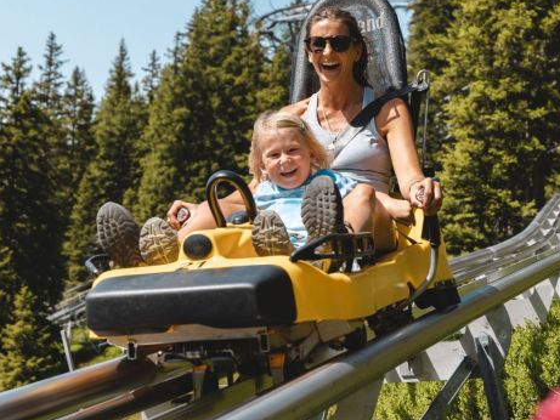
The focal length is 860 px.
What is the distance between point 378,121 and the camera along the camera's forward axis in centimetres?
506

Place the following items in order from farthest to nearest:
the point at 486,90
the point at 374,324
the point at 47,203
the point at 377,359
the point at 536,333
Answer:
the point at 47,203, the point at 486,90, the point at 536,333, the point at 374,324, the point at 377,359

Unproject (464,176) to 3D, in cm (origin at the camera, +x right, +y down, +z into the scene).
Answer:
(481, -89, 2244)

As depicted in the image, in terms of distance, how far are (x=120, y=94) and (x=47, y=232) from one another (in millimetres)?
21516

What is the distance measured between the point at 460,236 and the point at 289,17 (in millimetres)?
16491

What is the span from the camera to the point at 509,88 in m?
22.3

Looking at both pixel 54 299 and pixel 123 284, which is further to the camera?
pixel 54 299

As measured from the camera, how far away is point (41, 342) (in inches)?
1143

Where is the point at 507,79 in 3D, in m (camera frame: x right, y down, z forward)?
(5.94, -3.43, 22.35)

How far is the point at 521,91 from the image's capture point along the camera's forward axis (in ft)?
73.9

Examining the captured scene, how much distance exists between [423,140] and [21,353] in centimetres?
2517

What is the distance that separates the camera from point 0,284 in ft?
99.0

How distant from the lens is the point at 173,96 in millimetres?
38547

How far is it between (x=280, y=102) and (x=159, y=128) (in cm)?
571

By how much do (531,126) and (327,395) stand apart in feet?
69.7

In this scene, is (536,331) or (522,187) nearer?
(536,331)

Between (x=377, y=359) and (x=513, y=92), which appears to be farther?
(x=513, y=92)

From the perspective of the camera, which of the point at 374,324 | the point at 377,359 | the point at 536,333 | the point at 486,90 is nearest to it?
the point at 377,359

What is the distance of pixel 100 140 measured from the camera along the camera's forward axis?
2068 inches

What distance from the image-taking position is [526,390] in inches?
209

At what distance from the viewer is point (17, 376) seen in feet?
90.5

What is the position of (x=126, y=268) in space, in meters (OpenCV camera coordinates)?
(-0.66, 0.25, 3.75)

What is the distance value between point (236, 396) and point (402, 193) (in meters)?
1.69
